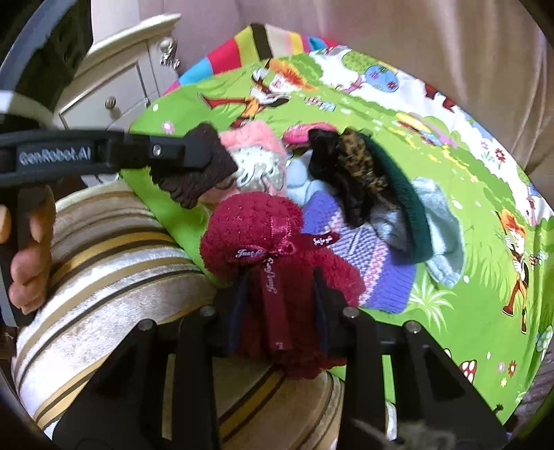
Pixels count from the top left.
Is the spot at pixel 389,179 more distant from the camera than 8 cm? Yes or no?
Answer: Yes
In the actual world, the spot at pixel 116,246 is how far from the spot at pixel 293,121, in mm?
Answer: Around 297 mm.
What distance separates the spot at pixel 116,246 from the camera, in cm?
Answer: Around 12.9 cm.
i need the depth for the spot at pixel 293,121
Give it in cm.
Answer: That's 31.8 cm.
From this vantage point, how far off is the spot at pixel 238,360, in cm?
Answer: 10.7 cm or so.
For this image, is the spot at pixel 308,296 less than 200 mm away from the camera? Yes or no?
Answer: Yes
